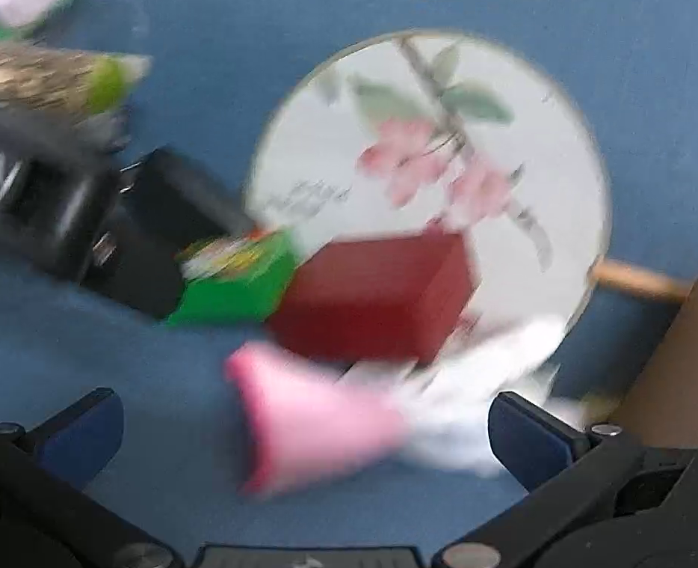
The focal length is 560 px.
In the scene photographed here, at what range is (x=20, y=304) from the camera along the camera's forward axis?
223 millimetres

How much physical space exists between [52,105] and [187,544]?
0.229 meters

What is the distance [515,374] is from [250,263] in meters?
0.132

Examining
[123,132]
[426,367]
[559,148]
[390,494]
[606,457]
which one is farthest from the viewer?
[123,132]

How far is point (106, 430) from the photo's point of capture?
0.370 ft

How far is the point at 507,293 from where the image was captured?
0.294m

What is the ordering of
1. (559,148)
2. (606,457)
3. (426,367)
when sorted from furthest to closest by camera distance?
1. (559,148)
2. (426,367)
3. (606,457)

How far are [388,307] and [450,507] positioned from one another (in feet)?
0.289

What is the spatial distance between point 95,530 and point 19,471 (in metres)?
0.021

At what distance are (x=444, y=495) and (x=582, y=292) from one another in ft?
0.445

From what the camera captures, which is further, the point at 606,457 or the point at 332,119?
the point at 332,119

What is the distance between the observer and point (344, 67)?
28.9 centimetres

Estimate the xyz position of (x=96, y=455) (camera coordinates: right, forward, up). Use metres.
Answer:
(-0.054, 0.108, -0.038)

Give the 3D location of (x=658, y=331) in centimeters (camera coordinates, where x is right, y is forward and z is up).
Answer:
(17.5, 28.0, -2.7)

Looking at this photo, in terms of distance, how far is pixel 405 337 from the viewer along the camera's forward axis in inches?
9.15

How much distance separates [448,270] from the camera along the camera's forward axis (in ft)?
0.804

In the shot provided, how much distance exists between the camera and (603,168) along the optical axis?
27.1 centimetres

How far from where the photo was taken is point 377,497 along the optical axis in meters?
0.208

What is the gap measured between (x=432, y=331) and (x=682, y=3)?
0.245 meters

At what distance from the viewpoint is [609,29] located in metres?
0.262

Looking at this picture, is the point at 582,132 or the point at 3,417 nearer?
the point at 3,417

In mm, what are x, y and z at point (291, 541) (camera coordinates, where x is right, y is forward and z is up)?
(-19, 177, -89)
